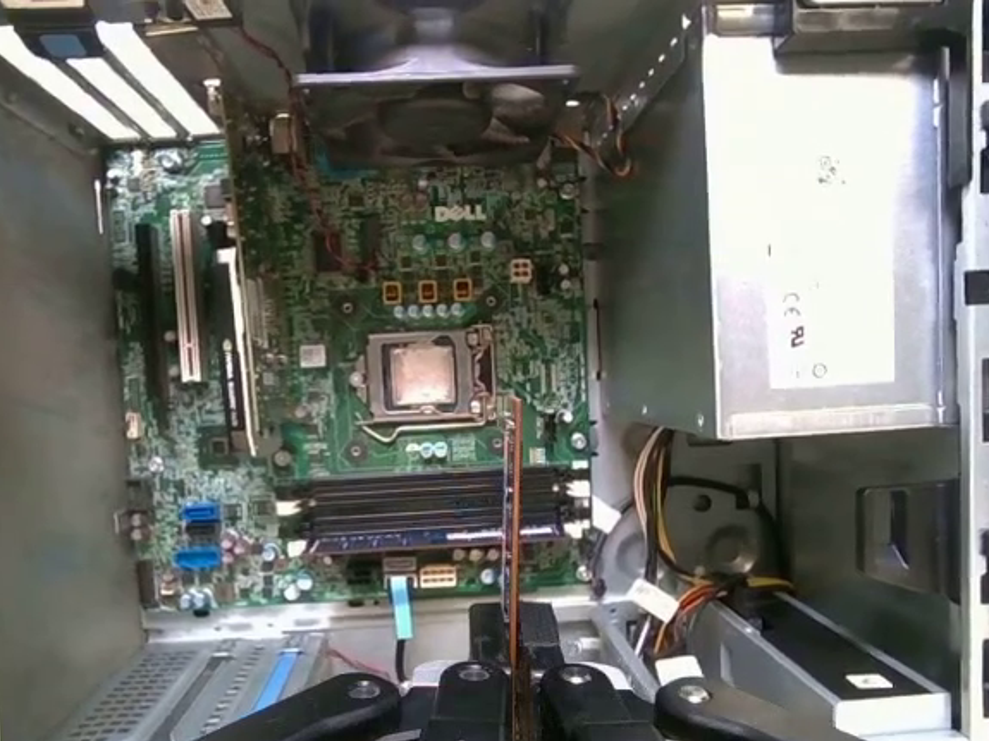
Q1. Is it left or right that the motherboard at (329,327) needs to move in order to be horizontally centred in the image?
(a) right
(b) left
A1. a

Q2. Is the processor socket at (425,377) narrow enough to go between the gripper's fingers at their full opening of 2.5 in?
(a) Yes
(b) No
A2. a

